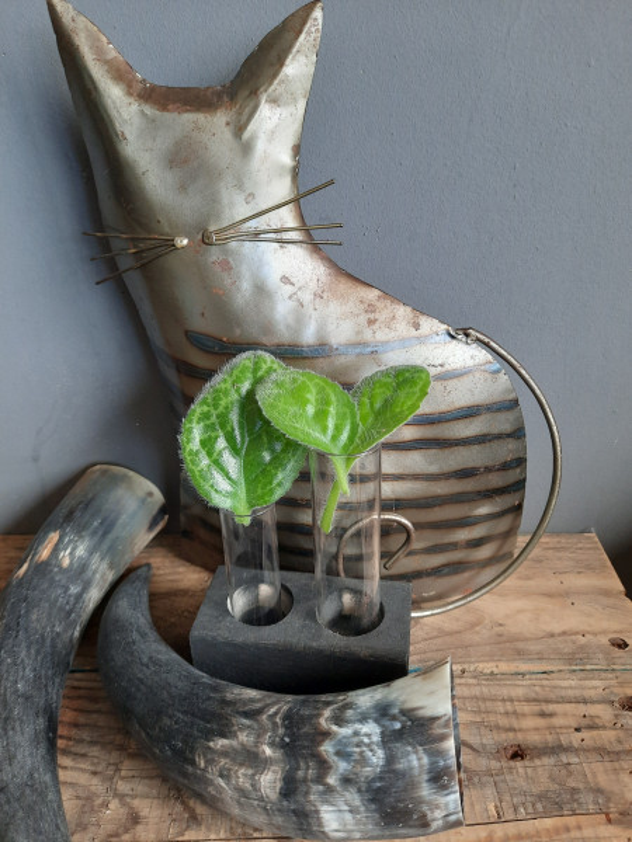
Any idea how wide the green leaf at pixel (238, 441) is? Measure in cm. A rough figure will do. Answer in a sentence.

The span of the green leaf at pixel (238, 441) from edge to edge is 5 centimetres.

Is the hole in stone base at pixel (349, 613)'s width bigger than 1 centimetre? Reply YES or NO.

YES

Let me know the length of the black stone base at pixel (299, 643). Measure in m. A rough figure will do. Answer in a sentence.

Measured end to end, the black stone base at pixel (299, 643) is approximately 0.09 metres.

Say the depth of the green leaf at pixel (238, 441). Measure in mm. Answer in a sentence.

Looking through the camera, the green leaf at pixel (238, 441) is about 376 millimetres away.

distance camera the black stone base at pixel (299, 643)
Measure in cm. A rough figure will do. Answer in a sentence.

From the lens, the black stone base at pixel (299, 643) is about 38 centimetres away.

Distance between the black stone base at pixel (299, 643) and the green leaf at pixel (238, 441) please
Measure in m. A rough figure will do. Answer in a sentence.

A string stretched from the black stone base at pixel (299, 643) to the green leaf at pixel (238, 441) would measure 0.08 metres.

